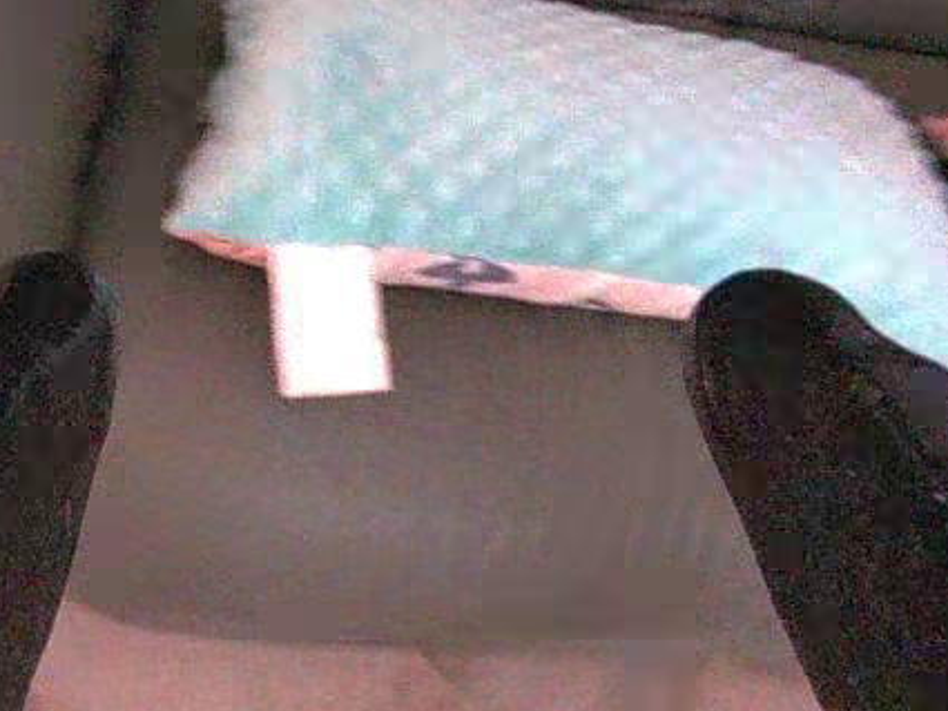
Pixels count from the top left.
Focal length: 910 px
Q: Checking: how far is the white tag at (326, 304) from my camera right now, in millimetres?
A: 401 mm.
Q: The white tag at (326, 304): how wide, in millimetres?
A: Approximately 48 mm.
Q: Camera distance of the pillow at (514, 145), in millimetres?
A: About 430 mm.
